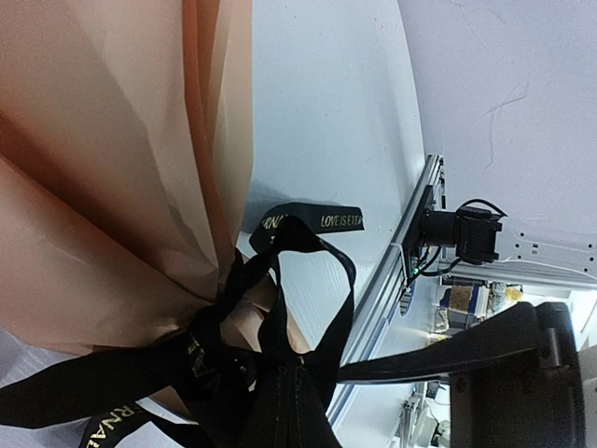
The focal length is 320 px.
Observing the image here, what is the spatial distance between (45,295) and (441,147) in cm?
67.6

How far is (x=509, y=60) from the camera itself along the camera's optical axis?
42.5 centimetres

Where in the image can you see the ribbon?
(308, 247)

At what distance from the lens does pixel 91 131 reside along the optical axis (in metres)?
0.09

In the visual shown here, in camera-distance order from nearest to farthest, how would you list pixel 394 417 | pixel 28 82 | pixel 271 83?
1. pixel 28 82
2. pixel 271 83
3. pixel 394 417

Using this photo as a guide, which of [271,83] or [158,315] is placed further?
[271,83]

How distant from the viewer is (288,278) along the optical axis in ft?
0.80

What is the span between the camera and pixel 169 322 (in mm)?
99

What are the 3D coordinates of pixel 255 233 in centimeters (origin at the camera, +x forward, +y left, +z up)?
(20.5, 2.3, -1.0)

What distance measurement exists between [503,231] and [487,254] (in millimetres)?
45

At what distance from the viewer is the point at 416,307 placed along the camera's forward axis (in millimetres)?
597

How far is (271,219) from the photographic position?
21.5 cm

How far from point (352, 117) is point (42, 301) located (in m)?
0.30

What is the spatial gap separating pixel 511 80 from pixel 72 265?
64.8 centimetres

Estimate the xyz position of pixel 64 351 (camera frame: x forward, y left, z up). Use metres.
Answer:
(0.081, 0.075, -0.044)

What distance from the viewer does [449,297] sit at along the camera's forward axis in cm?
77.1

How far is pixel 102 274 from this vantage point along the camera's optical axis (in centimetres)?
8.1
